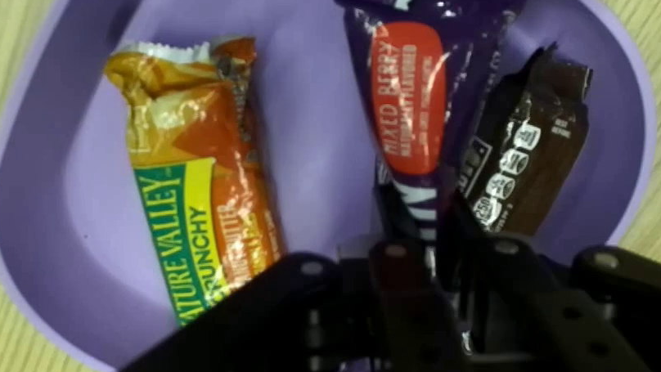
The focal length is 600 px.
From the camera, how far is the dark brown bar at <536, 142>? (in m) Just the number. 0.180
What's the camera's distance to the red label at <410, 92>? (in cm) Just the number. 13.8
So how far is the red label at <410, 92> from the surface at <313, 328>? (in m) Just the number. 0.057
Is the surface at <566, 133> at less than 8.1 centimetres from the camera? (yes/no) no
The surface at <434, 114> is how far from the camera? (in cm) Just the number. 13.9
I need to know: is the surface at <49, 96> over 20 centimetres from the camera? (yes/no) no
